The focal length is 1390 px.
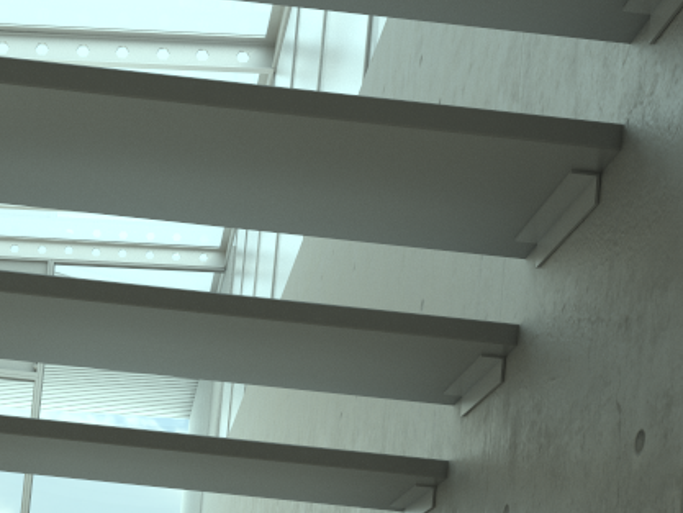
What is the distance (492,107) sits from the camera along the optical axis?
10.2ft

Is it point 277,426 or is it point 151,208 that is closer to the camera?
point 151,208

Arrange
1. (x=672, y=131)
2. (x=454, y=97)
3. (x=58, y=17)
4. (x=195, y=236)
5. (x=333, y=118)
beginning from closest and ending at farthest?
(x=672, y=131)
(x=333, y=118)
(x=454, y=97)
(x=58, y=17)
(x=195, y=236)

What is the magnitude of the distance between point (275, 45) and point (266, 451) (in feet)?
27.5

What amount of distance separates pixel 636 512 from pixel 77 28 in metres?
9.62

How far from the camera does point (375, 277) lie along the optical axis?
173 inches

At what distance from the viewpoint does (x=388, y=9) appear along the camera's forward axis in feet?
7.11

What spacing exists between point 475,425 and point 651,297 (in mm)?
915

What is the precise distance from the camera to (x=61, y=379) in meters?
15.3

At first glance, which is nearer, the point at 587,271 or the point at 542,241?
the point at 587,271

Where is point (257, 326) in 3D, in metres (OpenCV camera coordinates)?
(-0.15, 0.13, 2.58)

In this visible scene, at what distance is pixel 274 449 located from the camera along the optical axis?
2.95m

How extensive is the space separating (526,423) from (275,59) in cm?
878

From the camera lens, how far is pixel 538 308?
249cm

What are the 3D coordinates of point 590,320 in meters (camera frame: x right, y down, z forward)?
(0.37, 0.10, 2.18)

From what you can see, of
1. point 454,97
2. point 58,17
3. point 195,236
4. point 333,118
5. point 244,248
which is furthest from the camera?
point 195,236

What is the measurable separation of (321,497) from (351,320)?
896 millimetres

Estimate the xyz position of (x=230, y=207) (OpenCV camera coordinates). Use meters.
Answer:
(-0.19, -0.08, 2.48)

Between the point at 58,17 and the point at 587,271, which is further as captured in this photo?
the point at 58,17

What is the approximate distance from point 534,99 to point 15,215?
12.8m

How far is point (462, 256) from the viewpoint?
317 centimetres

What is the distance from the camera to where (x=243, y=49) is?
11195 millimetres

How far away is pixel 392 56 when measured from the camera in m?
4.70
